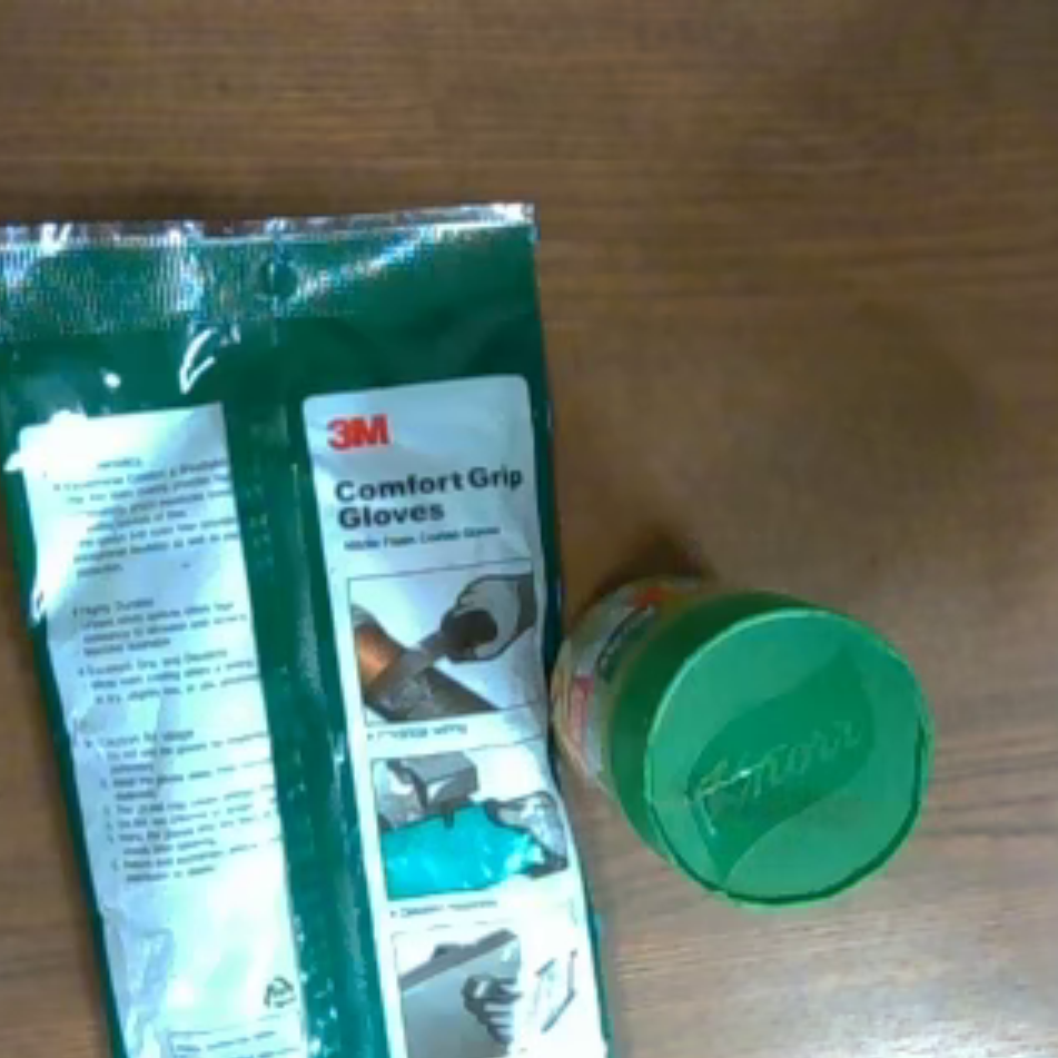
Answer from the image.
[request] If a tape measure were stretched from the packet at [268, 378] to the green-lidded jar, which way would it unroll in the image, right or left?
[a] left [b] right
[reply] [b]
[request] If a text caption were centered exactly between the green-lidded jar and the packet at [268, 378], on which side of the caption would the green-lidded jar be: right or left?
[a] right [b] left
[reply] [a]
